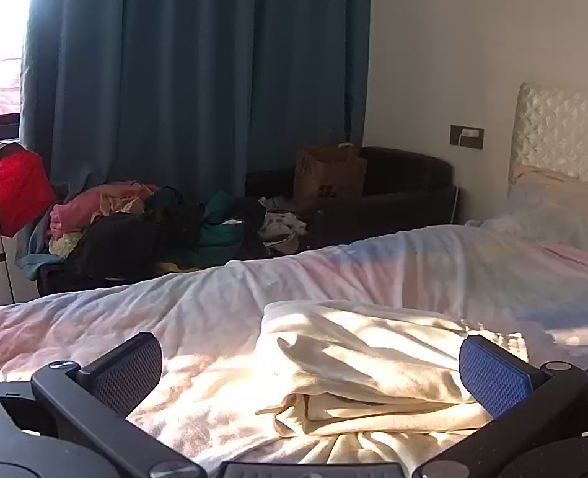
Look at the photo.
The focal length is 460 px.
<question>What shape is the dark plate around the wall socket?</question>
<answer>The plate around the socket is rectangular.</answer>
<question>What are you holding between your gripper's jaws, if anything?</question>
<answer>Nothing, the jaws are open.</answer>
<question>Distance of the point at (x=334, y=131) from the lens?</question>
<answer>2.22 meters</answer>
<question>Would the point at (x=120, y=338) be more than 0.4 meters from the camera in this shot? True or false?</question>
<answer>true</answer>
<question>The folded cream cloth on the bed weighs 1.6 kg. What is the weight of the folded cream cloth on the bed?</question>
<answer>The folded cream cloth weighs 1.6 kg.</answer>
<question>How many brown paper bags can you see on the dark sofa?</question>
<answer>There is one brown paper bag on the sofa.</answer>
